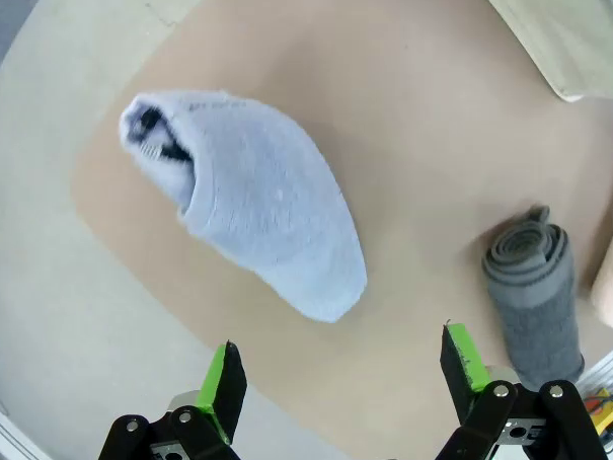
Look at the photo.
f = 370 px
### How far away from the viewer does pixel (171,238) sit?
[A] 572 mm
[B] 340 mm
[B]

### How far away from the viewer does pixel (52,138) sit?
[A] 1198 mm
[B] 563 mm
[A]

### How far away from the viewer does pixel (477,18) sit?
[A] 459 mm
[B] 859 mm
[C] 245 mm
[C]

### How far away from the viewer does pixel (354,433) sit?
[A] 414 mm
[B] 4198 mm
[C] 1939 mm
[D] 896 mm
[A]

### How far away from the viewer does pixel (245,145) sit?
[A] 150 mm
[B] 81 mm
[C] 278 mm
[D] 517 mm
[A]

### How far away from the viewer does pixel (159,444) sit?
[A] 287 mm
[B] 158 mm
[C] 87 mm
[C]

